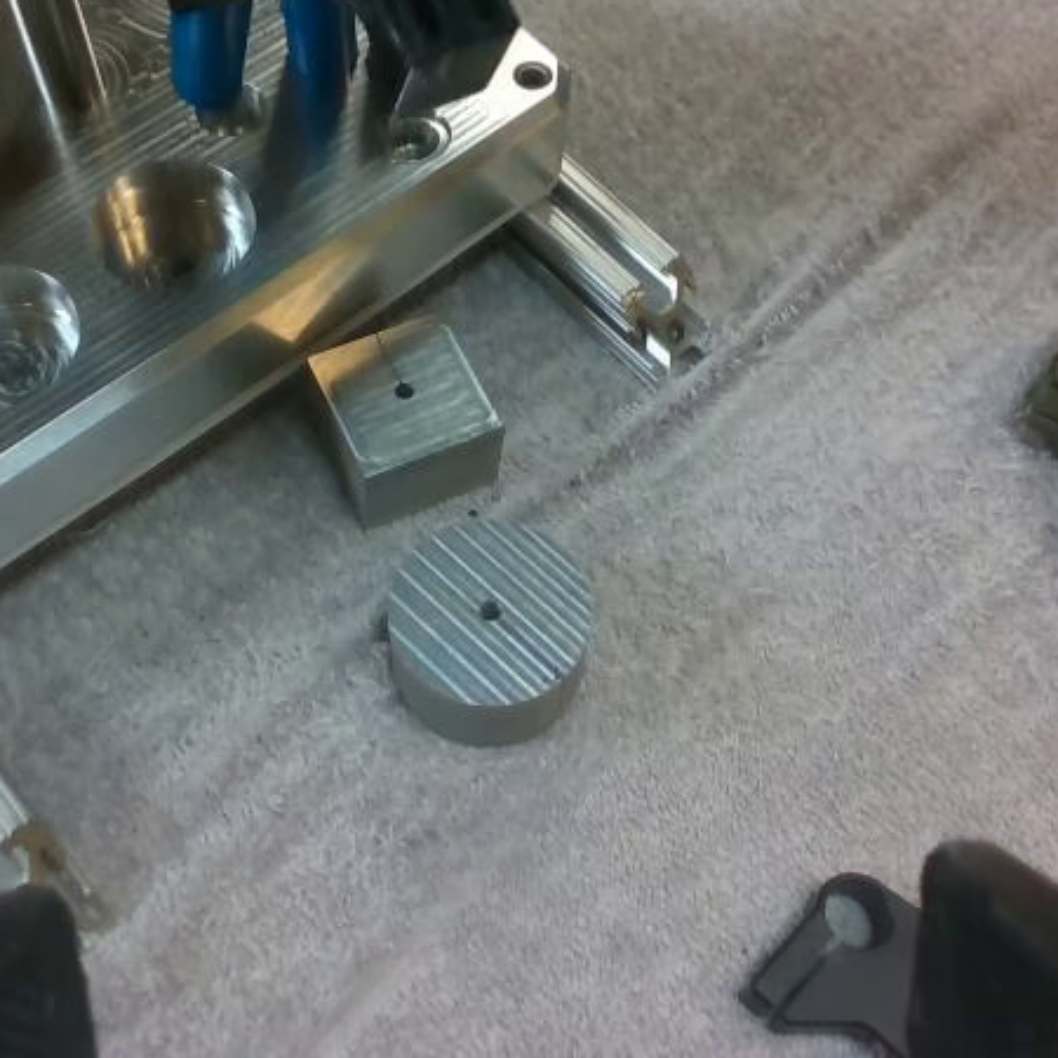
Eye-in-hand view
Is a grooved round disc in the frame? Answer yes or no. Yes.
Locate a small square block with one point. (403, 422)
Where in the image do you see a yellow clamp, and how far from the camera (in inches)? Yellow clamp not found.
